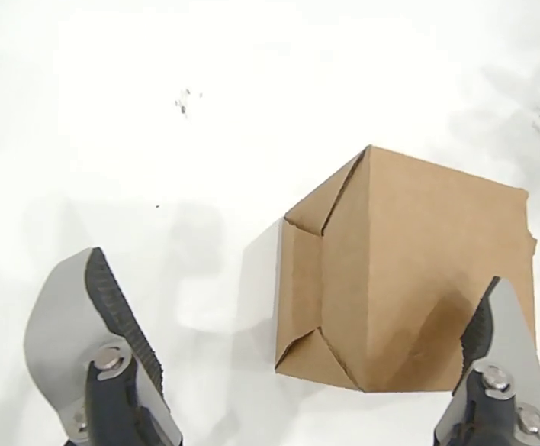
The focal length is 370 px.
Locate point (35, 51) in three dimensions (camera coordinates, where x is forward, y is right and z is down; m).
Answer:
(0.186, -0.111, -0.081)

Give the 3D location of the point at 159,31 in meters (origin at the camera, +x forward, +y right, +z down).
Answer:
(0.205, -0.057, -0.100)

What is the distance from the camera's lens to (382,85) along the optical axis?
9.39 inches

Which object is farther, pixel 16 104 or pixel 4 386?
pixel 16 104

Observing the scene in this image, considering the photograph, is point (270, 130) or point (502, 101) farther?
point (502, 101)

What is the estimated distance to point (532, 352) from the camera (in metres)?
0.084

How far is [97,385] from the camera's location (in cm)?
7.2

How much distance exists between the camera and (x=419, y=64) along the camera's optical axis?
0.251m

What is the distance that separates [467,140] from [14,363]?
28.8cm

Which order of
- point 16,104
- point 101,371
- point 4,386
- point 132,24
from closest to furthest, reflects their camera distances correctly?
point 101,371, point 4,386, point 16,104, point 132,24

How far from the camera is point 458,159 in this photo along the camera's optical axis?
243mm

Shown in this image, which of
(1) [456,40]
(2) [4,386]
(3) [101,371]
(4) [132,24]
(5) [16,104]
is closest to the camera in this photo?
(3) [101,371]

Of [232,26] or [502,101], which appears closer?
[232,26]

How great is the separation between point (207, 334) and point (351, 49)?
0.631ft

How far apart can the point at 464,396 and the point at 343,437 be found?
4.96 inches

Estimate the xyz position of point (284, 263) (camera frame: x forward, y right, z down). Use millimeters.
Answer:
(187, 8, 21)

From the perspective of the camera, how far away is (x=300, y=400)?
0.179m

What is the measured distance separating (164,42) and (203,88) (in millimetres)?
30

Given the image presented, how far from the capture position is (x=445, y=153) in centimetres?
24.1

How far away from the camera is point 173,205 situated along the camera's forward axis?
0.609 ft

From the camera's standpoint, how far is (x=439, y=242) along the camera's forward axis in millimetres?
118

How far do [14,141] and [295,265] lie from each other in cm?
13.9

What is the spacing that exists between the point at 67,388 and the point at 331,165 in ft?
0.571
